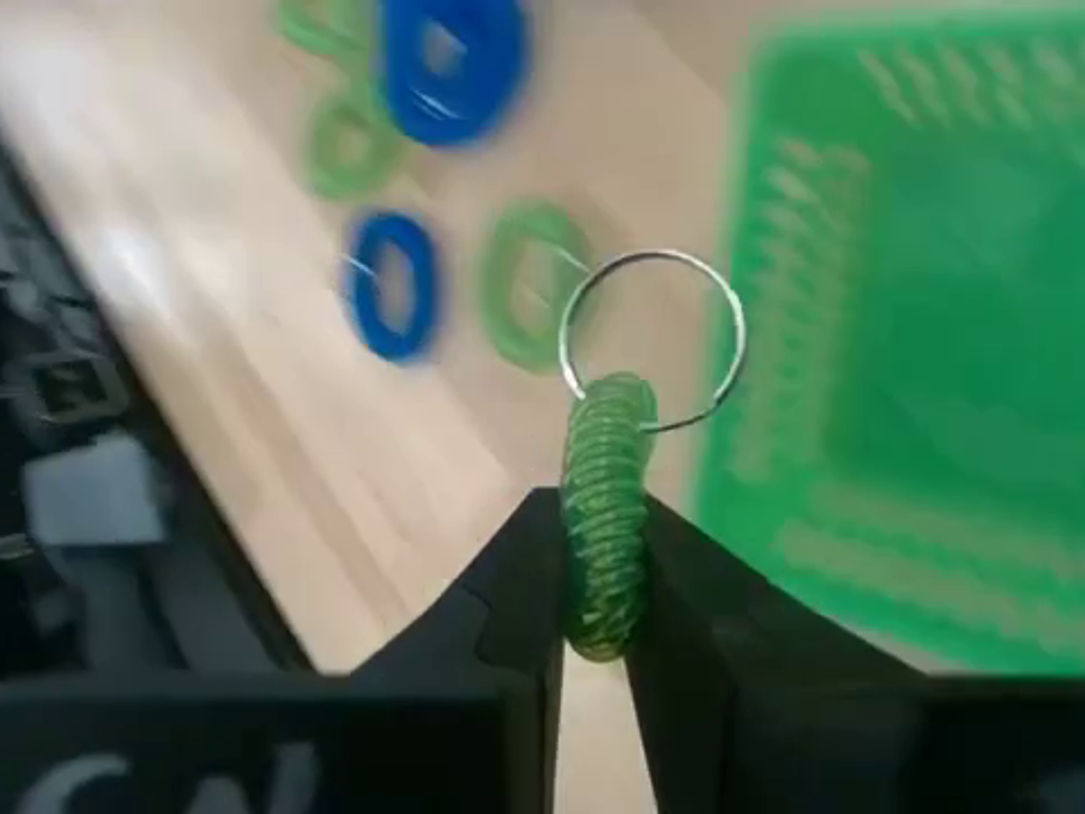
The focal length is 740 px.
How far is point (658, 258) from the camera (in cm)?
22.0
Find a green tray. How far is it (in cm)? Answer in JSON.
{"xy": [975, 478], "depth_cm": 17.6}
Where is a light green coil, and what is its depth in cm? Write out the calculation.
Position in the image: (609, 444)
Endpoints: (564, 515), (645, 519)
Apparent span = √((645 - 564)² + (519 - 515)²) = 81 px
Actual span ≈ 1.0 cm
Distance from the camera = focal length × actual span / apparent span = 740 × 1.0 / 81 = 9.1 cm
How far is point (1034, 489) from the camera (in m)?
0.169
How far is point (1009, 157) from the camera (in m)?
0.161
